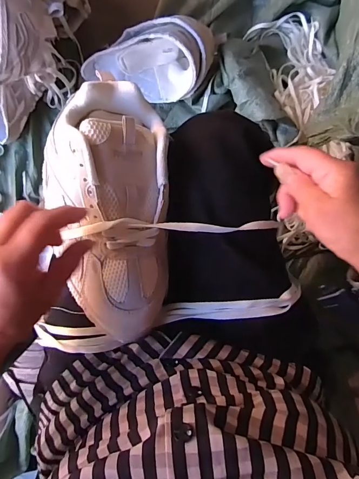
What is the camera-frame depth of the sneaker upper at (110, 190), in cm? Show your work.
Edge pixels: (110, 76), (110, 336)
True size across the view: about 25.7 cm
Apparent size = 336 - 76 = 260 px
Focal length: about 330 px
Depth = focal length * true size / apparent size = 330 * 25.7 / 260 = 32.6 cm
